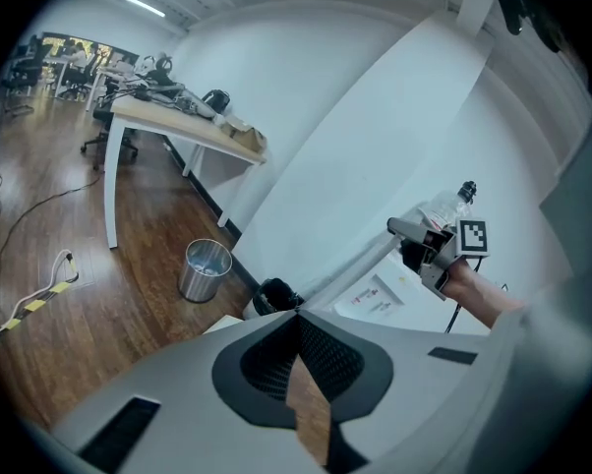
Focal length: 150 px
Q1. Are the camera and point [182, 196] more than 76 centimeters apart? Write 1 for yes and 0 for no.
A1. 1

Q2. Are the camera and point [184, 205] more than 300 centimeters apart? Write 1 for yes and 0 for no.
A2. 0

Q3. Are the camera and point [206, 184] more than 310 centimeters apart? Write 1 for yes and 0 for no.
A3. 0

Q4. Are the camera and point [197, 201] more than 300 centimeters apart? Write 1 for yes and 0 for no.
A4. 0

Q5. Are the camera and point [334, 127] more than 100 centimeters apart? Write 1 for yes and 0 for no.
A5. 0

Q6. Are the camera and point [277, 197] more than 50 centimeters apart? Write 1 for yes and 0 for no.
A6. 1

Q7. camera to point [213, 246] distance pls
Answer in a sentence.
A7. Relative to the camera, point [213, 246] sits at a depth of 77.9 centimeters.

